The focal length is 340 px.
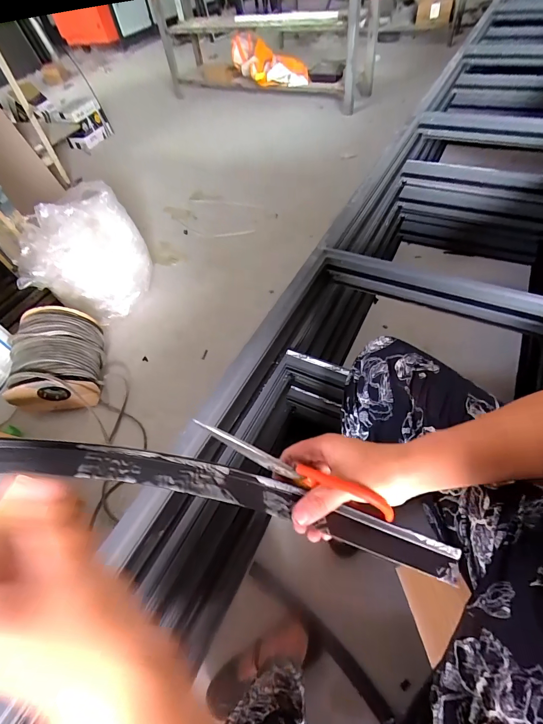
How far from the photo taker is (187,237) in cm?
171.5

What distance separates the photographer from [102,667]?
13.7 centimetres

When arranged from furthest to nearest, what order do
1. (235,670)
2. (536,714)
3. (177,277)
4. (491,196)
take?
(177,277) > (491,196) > (235,670) > (536,714)

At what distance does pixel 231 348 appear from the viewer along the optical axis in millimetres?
1260

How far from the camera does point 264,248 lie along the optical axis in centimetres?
163.9

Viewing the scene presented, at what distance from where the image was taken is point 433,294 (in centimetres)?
83.1

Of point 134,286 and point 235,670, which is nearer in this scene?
point 235,670

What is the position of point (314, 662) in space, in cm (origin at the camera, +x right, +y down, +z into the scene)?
(8.8, 62.0, 69.5)

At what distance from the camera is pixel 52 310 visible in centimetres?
107.6

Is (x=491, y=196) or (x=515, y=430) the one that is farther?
(x=491, y=196)

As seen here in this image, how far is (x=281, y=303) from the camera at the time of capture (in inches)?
31.89

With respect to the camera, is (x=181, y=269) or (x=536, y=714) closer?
(x=536, y=714)

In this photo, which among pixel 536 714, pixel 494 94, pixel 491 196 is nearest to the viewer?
pixel 536 714

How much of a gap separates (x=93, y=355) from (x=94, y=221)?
1.579ft

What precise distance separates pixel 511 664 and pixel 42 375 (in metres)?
1.117

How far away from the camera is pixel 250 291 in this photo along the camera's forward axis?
135.6cm

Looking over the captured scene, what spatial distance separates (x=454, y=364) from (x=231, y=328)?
31.81 inches

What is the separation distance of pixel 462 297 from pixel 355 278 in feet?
0.856

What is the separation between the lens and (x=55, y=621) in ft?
0.470

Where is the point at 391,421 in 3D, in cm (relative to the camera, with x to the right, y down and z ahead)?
(19.2, 9.5, 53.8)

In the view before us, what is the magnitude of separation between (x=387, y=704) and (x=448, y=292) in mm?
867

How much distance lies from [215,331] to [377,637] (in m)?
1.022

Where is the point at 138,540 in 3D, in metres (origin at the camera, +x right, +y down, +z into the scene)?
(-0.218, 0.293, 0.552)
